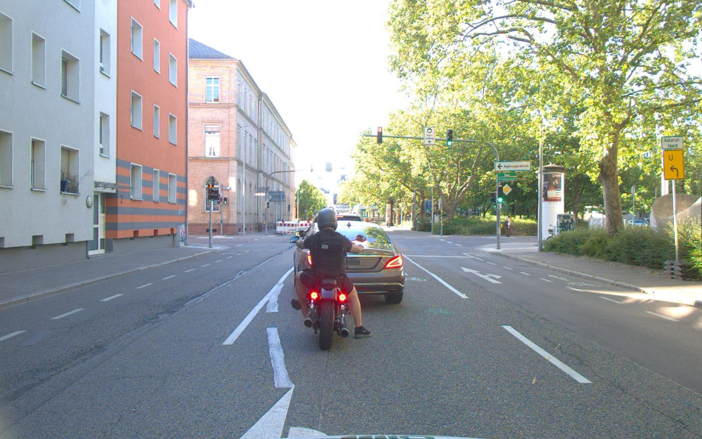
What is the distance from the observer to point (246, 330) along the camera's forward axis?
8.18m

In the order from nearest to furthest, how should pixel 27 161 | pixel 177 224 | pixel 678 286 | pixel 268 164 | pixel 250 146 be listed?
pixel 678 286 < pixel 27 161 < pixel 177 224 < pixel 250 146 < pixel 268 164

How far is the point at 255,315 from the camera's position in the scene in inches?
367

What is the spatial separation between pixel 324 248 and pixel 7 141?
1174 cm

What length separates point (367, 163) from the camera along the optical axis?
251 ft

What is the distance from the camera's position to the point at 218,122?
48.1 meters

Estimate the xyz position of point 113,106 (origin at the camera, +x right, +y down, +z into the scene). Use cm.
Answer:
(-887, -381, 2156)

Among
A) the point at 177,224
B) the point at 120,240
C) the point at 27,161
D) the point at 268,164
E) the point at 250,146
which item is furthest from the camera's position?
the point at 268,164

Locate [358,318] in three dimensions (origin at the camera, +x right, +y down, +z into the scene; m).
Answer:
(0.02, 1.26, 7.58)

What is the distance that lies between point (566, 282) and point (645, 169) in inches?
544

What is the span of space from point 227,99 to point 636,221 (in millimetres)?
36393

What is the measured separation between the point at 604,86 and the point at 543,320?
36.4 feet

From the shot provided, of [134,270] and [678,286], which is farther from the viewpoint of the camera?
[134,270]

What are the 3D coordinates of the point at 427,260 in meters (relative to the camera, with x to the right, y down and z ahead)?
(2.62, 1.57, 21.94)

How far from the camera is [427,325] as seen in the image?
8458 millimetres

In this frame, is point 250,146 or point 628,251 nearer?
point 628,251

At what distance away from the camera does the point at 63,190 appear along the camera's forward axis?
57.6 ft

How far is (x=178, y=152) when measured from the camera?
29.6 meters

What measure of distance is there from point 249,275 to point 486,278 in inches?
249

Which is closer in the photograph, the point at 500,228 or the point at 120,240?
the point at 120,240

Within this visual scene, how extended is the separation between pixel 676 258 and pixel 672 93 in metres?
10.1

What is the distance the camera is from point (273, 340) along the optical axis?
731cm

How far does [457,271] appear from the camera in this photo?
1739cm
